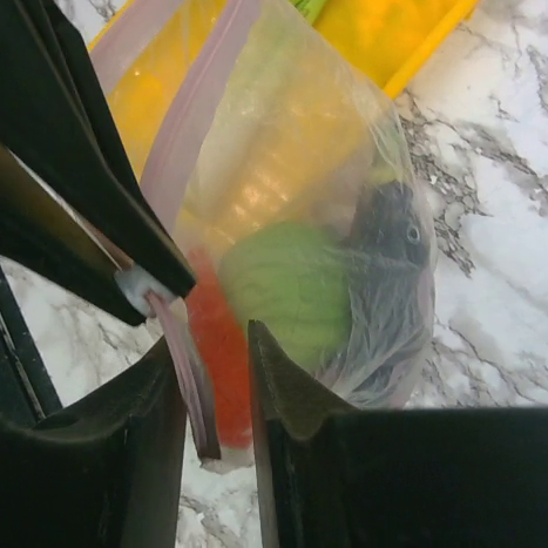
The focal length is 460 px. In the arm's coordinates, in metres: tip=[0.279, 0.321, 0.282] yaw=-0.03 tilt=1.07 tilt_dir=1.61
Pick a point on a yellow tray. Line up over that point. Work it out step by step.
Yellow tray: at (387, 28)
Spot straight below the gripper: (271, 347)
Gap right in the picture: about 0.120 m
Gap up in the picture: about 0.296 m
Picture right, in the arm's axes = (cos(yaw), sin(yaw)) = (cos(-0.03), sin(-0.03)) = (1.000, -0.030)
Picture up, in the arm's axes = (-sin(yaw), cos(yaw)) = (0.030, 1.000)
Move = gap right * picture right + gap up * picture up = 0.120 * (1.000, -0.030) + 0.296 * (0.030, 1.000) = (0.129, 0.292) m
Goal = tip + move = (0.279, 0.321) + (0.129, 0.292) = (0.408, 0.613) m
Distance to move = sqrt(0.129^2 + 0.292^2) = 0.319 m
Lined up to begin with (within 0.02 m)? 0.319 >= 0.02, so no
